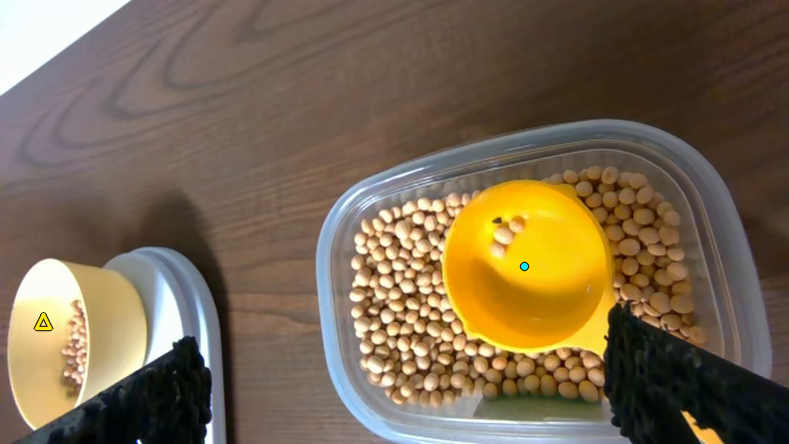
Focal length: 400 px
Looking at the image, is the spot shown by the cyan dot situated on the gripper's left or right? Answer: right
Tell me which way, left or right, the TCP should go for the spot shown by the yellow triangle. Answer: left
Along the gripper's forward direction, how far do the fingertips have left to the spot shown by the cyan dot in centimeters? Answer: 8.0 centimetres
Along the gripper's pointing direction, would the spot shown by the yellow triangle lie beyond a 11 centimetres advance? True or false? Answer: true
